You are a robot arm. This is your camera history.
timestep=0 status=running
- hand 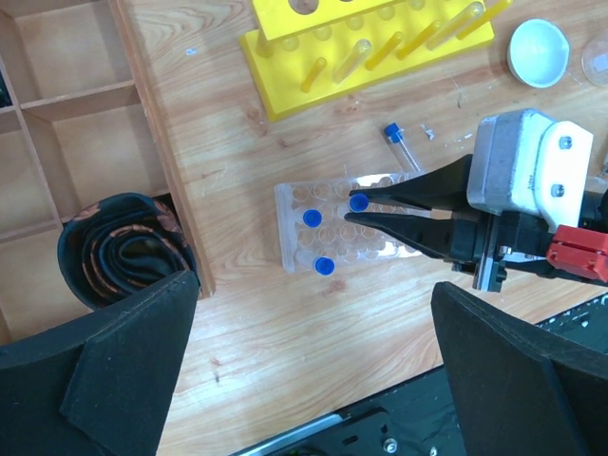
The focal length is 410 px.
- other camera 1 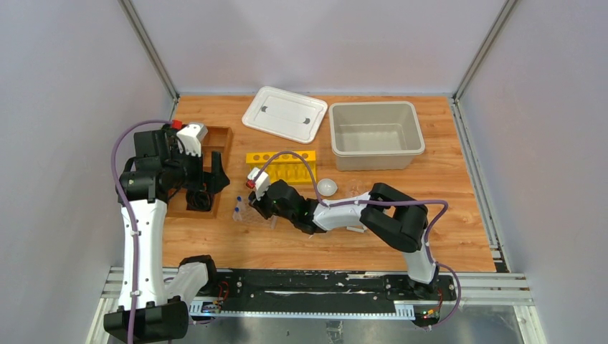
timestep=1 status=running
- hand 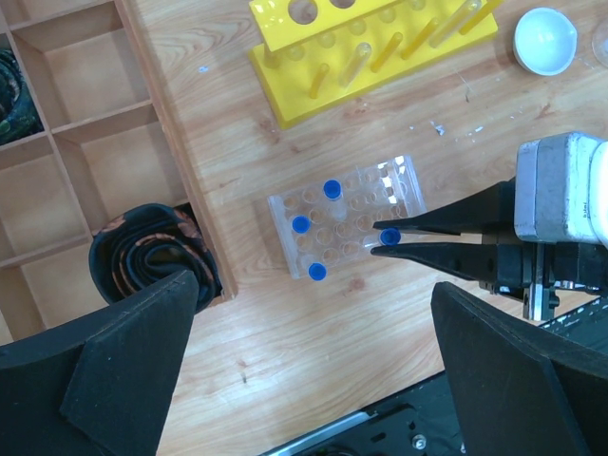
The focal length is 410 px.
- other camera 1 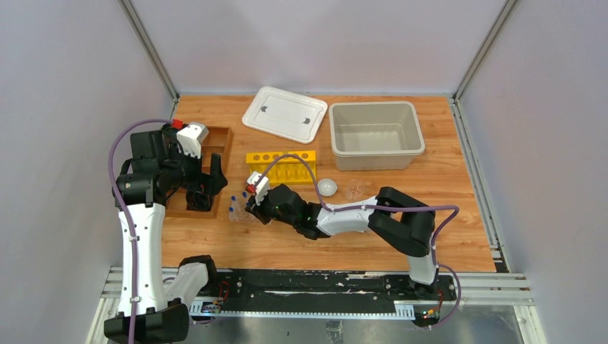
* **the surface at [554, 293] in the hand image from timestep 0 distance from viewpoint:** 43 cm.
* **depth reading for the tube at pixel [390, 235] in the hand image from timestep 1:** 30 cm.
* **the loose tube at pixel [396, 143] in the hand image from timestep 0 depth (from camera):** 38 cm.
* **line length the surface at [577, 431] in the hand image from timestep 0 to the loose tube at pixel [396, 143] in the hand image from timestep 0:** 34 cm.
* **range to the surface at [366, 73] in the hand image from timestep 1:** 38 cm.
